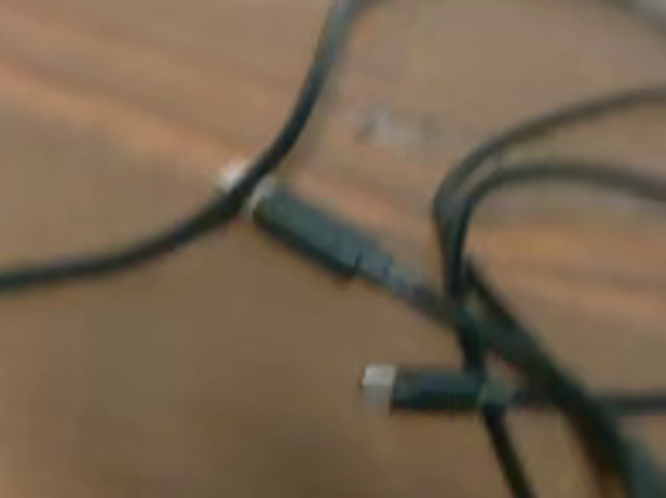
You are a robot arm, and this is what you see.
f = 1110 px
Question: Say how far the surface at (247, 100) is from the surface at (636, 462). Measure in cm.
Answer: 13.3 centimeters

Question: Depth comparison between the surface at (22, 42) and the surface at (636, 462): which is farther?
Answer: the surface at (22, 42)

Question: how far away is the surface at (247, 100) from the camera in this shot
Measure in cm.
Answer: 29.6 centimeters

Question: how far is the surface at (544, 390) from the surface at (329, 15) in real life
Measure in cm.
Answer: 13.5 centimeters

Question: camera distance: the surface at (329, 15) less than the surface at (274, 414)?
Answer: no

Question: distance from camera to the surface at (233, 138), in cm?
Answer: 28.3 centimeters

Question: What's the depth of the surface at (544, 390) in this frame, in cm?
Answer: 25.6 centimeters

